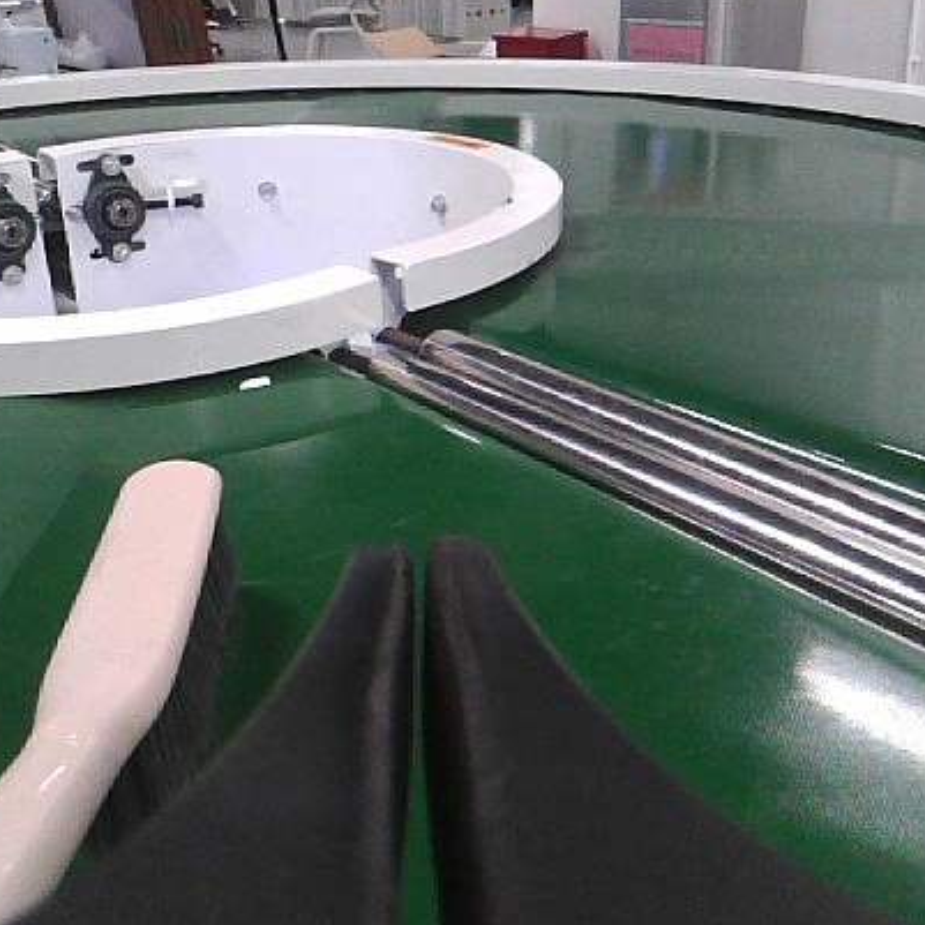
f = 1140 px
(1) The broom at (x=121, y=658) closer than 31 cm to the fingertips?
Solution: yes
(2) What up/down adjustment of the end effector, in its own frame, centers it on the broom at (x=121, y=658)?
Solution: down: 9.3 cm
